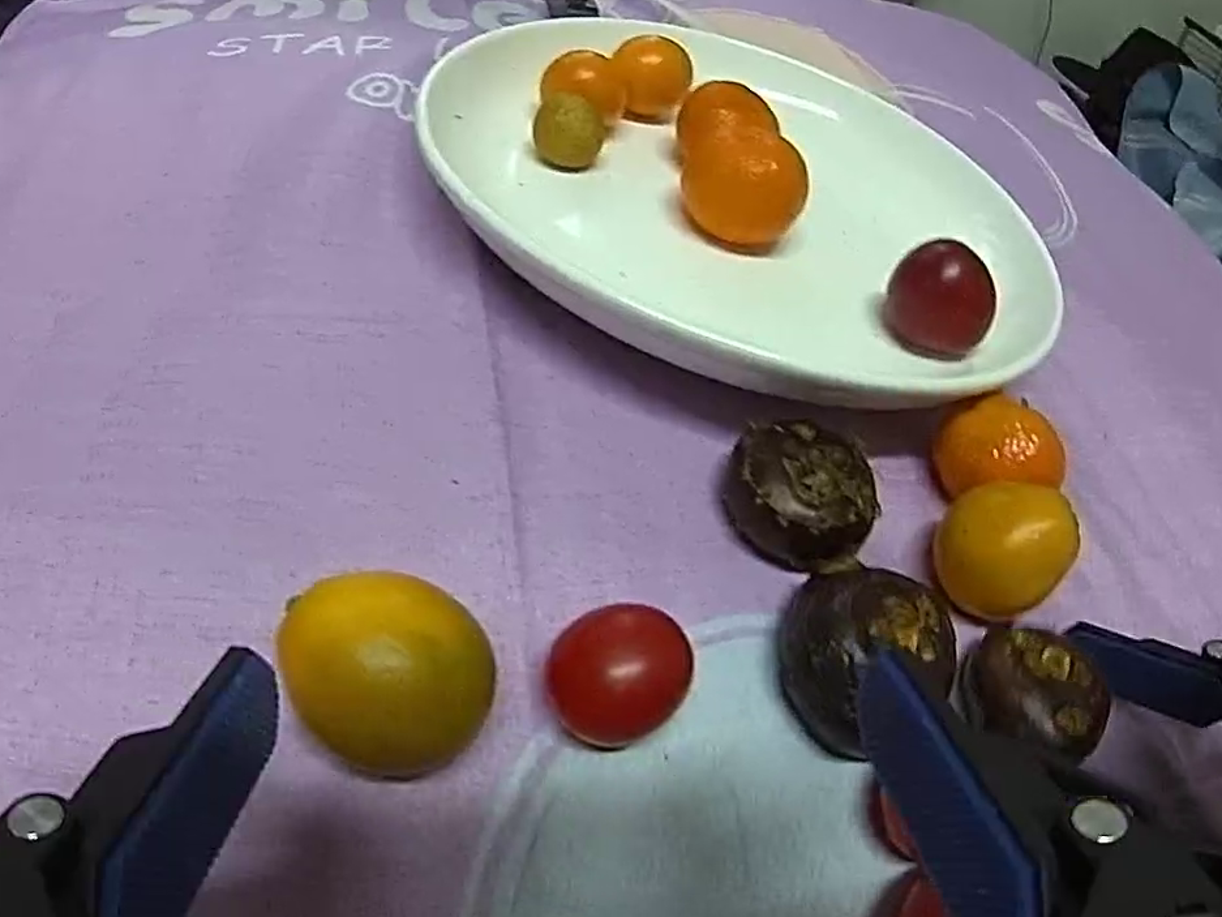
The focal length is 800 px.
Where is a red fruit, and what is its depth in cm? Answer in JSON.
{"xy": [938, 303], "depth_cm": 24.2}
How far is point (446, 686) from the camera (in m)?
0.136
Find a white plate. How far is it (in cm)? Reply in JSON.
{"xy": [793, 321], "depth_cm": 26.0}
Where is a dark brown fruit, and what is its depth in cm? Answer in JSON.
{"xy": [800, 485], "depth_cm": 19.1}
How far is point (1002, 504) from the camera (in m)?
0.189
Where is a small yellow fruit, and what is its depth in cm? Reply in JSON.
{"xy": [386, 663], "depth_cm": 13.2}
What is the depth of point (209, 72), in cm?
30.4
